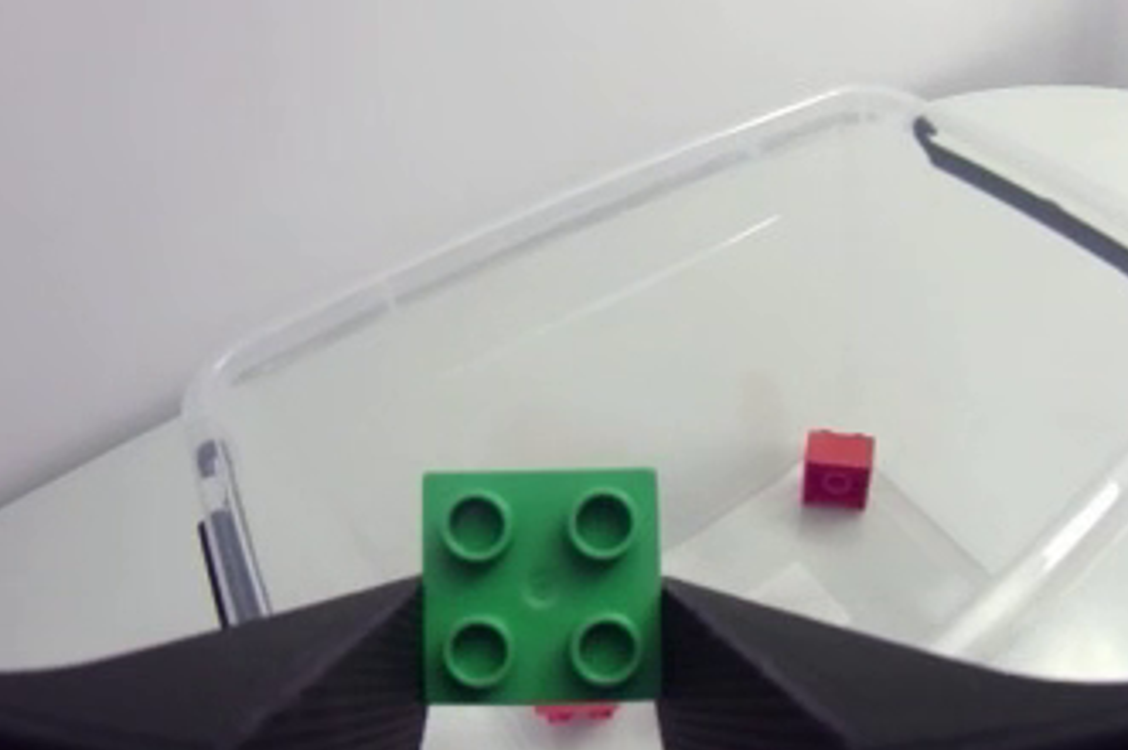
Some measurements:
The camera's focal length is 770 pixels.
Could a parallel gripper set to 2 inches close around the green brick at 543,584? yes
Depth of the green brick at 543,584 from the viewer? It's 3.9 inches away.
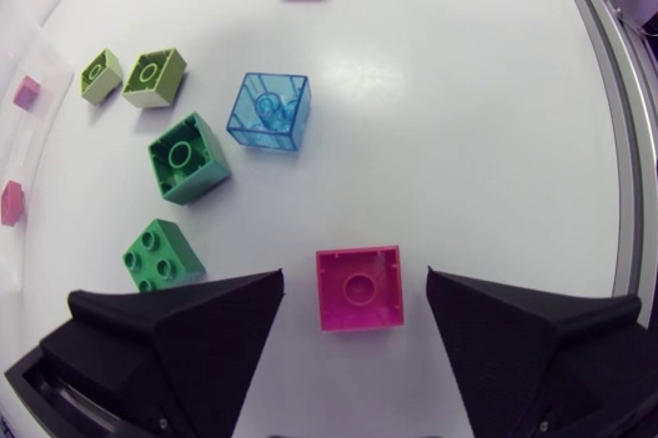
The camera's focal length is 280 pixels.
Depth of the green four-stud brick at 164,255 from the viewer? It's 4.2 inches away.
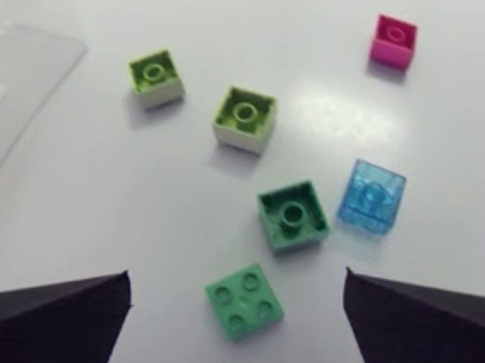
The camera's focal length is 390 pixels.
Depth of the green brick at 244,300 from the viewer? It's 7.6 inches away.
